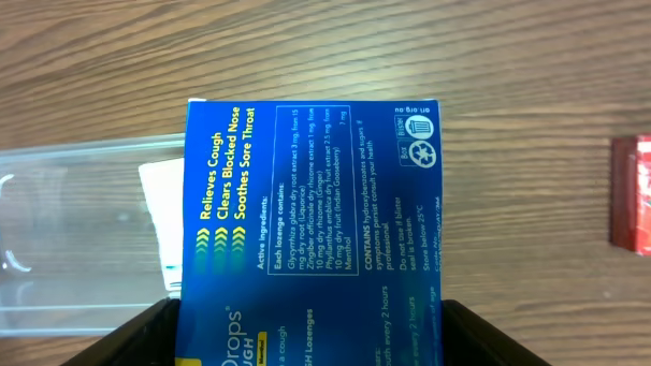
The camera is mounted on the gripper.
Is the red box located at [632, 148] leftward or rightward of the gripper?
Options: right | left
right
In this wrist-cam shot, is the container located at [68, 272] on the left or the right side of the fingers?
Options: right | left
left
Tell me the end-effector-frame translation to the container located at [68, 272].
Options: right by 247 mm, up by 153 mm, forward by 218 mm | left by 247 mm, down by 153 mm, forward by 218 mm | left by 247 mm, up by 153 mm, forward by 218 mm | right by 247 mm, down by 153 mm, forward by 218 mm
left by 247 mm, down by 153 mm, forward by 218 mm
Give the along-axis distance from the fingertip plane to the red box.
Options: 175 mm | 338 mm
175 mm
